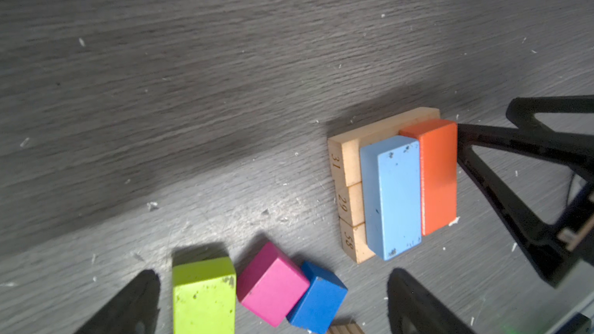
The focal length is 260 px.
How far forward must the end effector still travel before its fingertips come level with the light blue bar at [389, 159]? Looks like 0.054 m.
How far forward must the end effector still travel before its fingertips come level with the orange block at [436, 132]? Looks like 0.066 m.
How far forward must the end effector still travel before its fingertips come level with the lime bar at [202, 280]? Looks like 0.021 m.
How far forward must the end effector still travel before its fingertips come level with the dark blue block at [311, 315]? Looks like 0.031 m.
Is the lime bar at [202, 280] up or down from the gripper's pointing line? In gripper coordinates, pointing straight at the lime bar at [202, 280] requires the gripper to move down.
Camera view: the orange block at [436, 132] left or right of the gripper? I'd say right.
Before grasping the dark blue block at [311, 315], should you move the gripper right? Yes.
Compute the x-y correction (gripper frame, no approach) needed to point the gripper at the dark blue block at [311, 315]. Shift 0.026 m to the right and 0.068 m down.
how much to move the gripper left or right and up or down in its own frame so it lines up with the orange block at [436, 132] To line the gripper up with the orange block at [436, 132] in its own frame, it should move 0.093 m to the right and 0.025 m up.
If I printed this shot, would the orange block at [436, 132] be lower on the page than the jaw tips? No.
